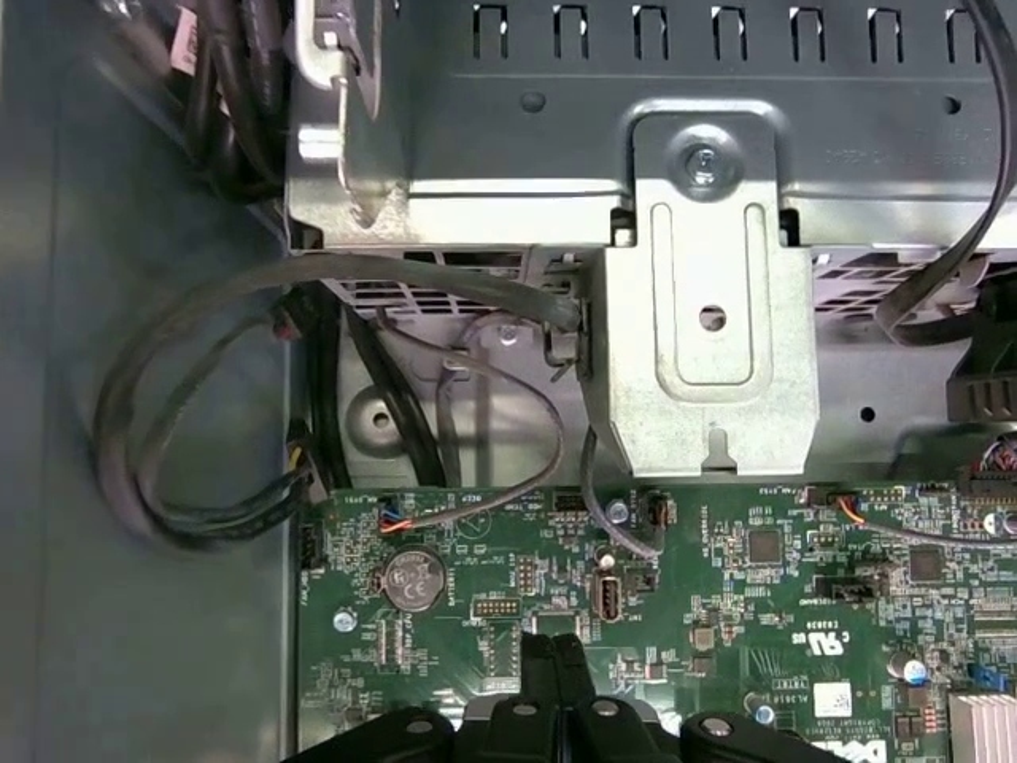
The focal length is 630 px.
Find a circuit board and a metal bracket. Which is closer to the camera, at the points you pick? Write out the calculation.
Circuit board: at (796, 619), depth: about 21.9 cm
Metal bracket: at (704, 380), depth: about 14.1 cm
Depths: 14.1 < 21.9
Closer: metal bracket
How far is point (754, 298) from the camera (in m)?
0.143
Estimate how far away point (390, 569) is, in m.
0.211
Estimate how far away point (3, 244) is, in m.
0.091
